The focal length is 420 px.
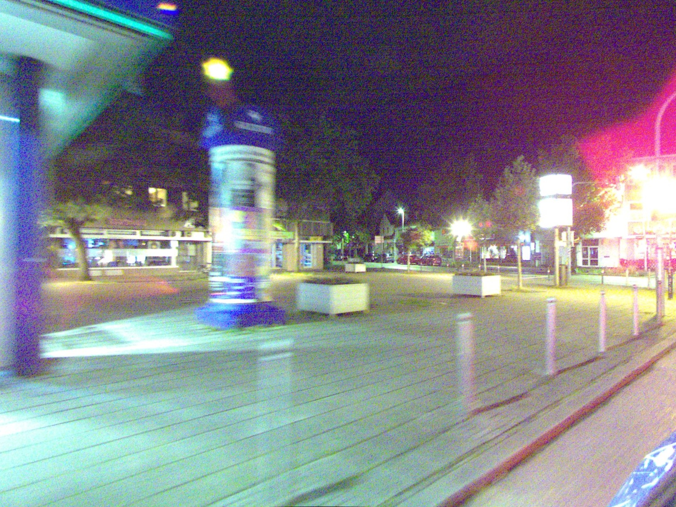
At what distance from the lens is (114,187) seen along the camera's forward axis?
60.1 ft

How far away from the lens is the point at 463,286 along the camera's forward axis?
49.1ft

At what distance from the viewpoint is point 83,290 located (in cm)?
1619

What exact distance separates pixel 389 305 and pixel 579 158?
108ft

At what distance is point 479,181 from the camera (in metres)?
52.1

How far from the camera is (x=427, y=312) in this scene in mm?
10168

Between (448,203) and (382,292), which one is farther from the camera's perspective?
(448,203)

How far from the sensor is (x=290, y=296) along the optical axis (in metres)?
13.8

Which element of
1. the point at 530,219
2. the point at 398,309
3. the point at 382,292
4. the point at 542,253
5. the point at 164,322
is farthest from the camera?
the point at 542,253

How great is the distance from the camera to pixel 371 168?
27604 mm

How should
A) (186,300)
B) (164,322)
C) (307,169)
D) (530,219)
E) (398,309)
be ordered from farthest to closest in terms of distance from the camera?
(307,169) > (530,219) > (186,300) > (398,309) > (164,322)

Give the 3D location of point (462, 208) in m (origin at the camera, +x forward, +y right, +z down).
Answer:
(48.87, 14.28, -5.06)

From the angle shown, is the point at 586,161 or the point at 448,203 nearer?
the point at 586,161

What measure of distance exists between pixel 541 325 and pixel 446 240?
57.1 metres

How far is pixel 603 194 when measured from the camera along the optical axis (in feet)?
119

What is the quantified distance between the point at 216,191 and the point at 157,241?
80.0 feet

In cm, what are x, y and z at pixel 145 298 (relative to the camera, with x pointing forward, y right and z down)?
(1296, -604, 137)

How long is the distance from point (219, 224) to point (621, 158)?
40.7m

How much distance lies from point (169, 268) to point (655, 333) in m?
28.9

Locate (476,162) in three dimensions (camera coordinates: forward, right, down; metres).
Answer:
(52.32, 17.06, -10.75)

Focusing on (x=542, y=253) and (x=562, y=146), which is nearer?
(x=562, y=146)

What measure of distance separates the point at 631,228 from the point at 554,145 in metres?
10.1

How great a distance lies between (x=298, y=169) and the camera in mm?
27472
